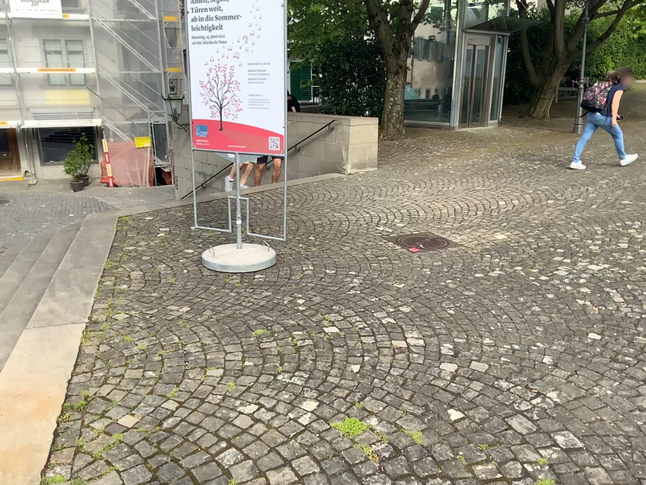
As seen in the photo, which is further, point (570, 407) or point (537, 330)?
point (537, 330)

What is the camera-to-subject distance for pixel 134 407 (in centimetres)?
249

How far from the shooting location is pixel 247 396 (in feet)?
8.51

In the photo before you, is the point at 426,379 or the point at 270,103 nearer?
the point at 426,379

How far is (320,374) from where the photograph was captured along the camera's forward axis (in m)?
2.81

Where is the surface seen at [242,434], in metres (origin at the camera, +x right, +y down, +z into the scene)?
(-0.32, 0.82, 2.31)

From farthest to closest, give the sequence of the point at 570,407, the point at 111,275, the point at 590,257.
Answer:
the point at 590,257 > the point at 111,275 > the point at 570,407

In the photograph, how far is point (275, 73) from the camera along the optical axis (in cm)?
416

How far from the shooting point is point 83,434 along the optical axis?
2277mm

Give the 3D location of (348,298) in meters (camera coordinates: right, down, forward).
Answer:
(0.22, 0.40, 3.86)

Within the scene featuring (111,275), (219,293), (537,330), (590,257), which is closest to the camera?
(537,330)

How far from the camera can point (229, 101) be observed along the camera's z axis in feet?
14.4

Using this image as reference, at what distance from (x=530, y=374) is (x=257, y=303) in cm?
181

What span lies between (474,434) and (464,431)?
4cm

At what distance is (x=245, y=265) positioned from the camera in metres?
4.44

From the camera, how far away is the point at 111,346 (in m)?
3.05

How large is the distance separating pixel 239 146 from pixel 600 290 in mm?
2968

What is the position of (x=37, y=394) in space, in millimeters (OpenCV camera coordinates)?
(-1337, 722, 2561)

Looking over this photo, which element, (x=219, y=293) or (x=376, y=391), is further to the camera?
(x=219, y=293)

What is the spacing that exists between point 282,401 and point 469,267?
7.89 ft

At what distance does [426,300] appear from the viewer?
3.82m

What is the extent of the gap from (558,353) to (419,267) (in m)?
1.57

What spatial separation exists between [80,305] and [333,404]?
1998 millimetres
